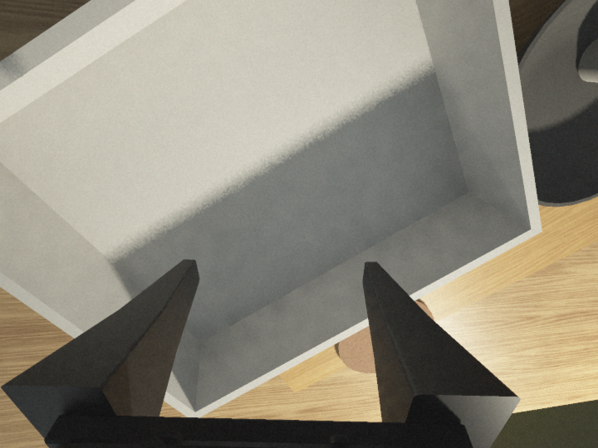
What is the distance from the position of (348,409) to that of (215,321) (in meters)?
0.208

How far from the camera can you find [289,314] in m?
0.258

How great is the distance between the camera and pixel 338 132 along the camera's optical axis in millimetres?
221

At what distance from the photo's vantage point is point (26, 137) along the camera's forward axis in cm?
18.8

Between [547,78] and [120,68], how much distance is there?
0.277 meters

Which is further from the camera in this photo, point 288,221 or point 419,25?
point 288,221

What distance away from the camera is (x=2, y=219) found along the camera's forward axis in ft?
0.567

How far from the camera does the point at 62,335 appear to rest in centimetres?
25.8

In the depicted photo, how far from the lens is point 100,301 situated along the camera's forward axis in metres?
0.205

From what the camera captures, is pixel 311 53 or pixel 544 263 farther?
pixel 544 263

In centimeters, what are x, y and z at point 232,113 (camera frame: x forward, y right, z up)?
(20.3, -4.1, 6.8)

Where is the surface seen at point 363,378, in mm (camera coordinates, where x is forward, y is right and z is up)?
(357, 70, -167)

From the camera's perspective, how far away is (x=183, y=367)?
24.5 centimetres

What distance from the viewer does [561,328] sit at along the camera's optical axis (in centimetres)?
38.5

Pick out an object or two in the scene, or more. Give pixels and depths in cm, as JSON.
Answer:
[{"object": "bin", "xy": [259, 168], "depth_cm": 22.2}, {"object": "bowl", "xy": [561, 104], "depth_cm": 24.3}]

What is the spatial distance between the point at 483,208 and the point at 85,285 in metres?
0.273

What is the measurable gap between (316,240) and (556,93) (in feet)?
0.667

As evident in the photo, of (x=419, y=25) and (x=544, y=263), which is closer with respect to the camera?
(x=419, y=25)
